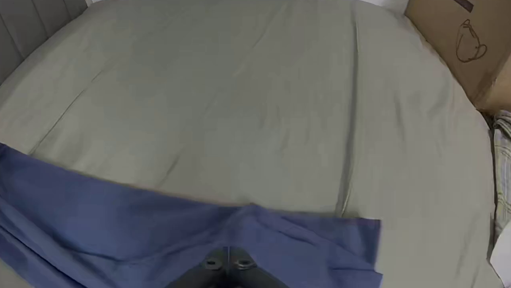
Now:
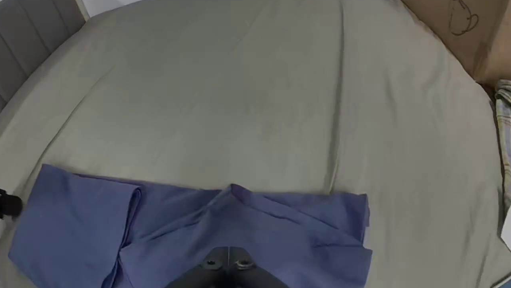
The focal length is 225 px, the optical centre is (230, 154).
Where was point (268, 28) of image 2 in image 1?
[281, 36]
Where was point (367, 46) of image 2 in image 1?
[378, 66]
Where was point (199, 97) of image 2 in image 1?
[210, 102]
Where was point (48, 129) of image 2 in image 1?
[43, 119]
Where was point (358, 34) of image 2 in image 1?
[370, 52]
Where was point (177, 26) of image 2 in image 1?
[186, 22]
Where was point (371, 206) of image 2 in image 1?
[383, 231]
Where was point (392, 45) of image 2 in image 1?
[401, 67]
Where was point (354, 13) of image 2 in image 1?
[365, 29]
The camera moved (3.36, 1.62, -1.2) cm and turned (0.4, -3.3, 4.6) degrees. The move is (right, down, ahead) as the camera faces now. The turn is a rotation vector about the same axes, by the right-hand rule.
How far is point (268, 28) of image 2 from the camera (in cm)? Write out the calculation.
In image 1: (281, 36)
Lens distortion: too large to triangulate
Depth ≈ 46.0 cm
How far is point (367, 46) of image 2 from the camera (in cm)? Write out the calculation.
In image 1: (378, 66)
Lens distortion: too large to triangulate
Depth ≈ 38.8 cm
